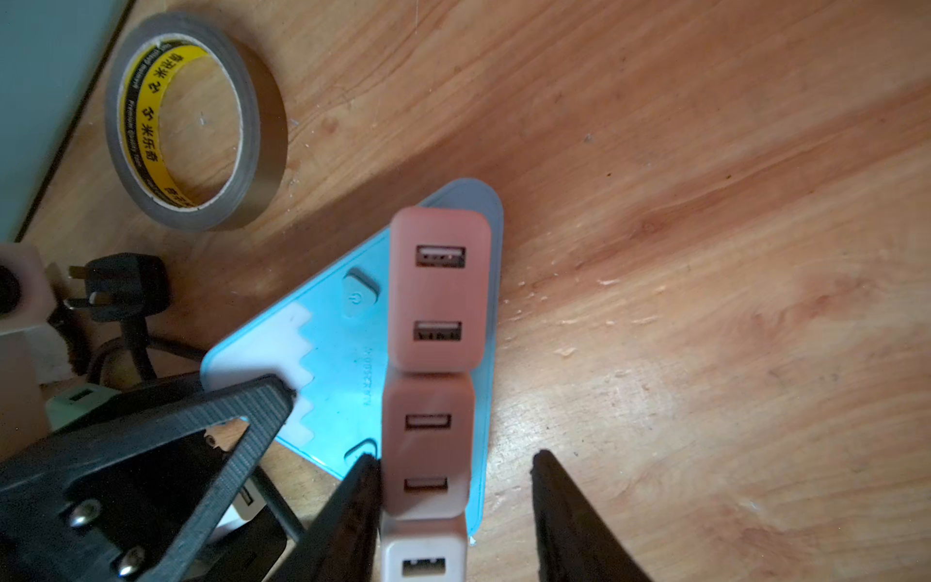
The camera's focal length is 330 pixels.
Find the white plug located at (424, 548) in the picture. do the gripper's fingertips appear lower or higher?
higher
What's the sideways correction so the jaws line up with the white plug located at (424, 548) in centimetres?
left by 0.9 cm
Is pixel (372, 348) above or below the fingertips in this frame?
above
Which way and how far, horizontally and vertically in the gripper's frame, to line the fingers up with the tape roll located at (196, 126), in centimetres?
left by 14.8 cm and up by 8.0 cm
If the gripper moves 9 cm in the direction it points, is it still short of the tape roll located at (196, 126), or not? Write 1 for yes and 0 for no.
1
